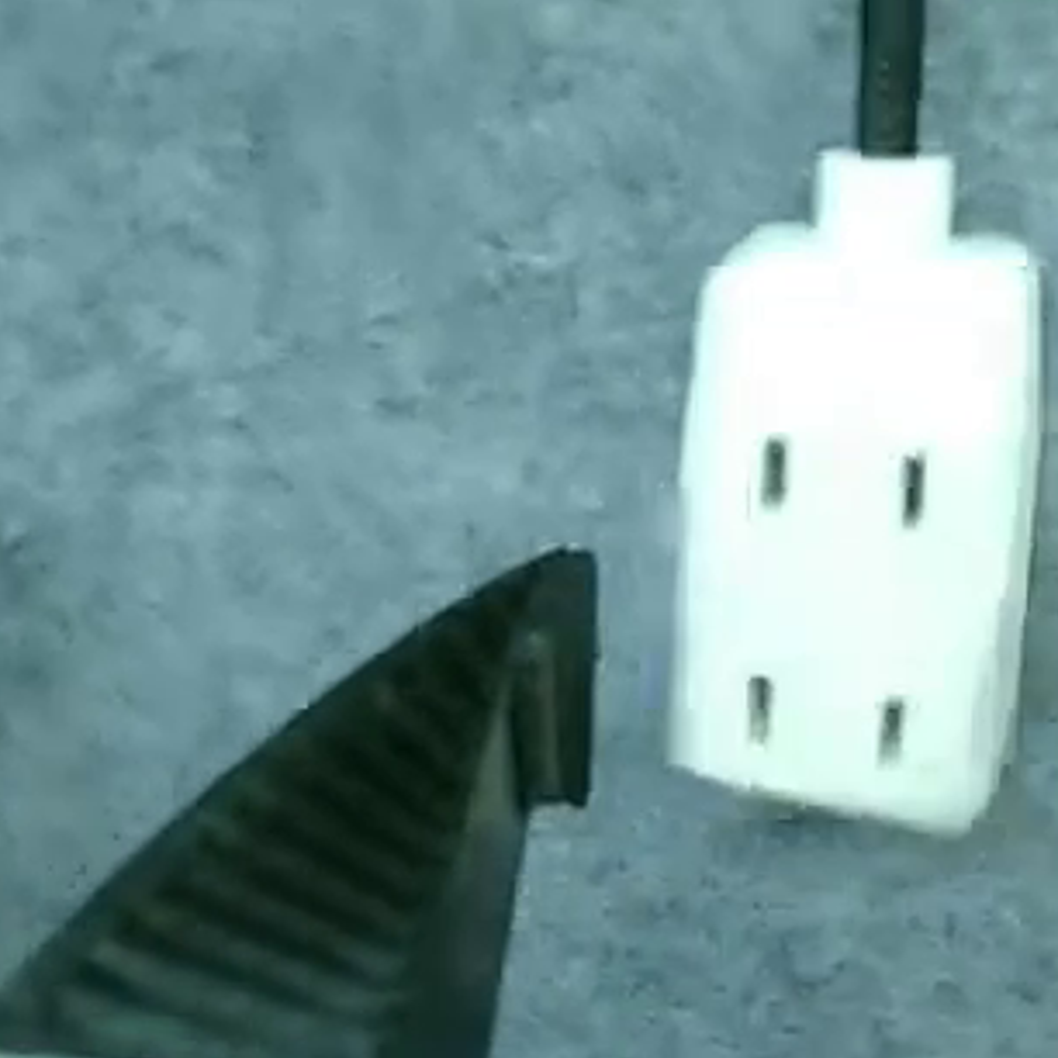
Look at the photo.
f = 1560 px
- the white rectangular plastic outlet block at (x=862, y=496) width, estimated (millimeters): 31
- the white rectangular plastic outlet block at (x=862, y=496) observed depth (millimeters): 132
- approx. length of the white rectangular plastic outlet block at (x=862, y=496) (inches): 2.3
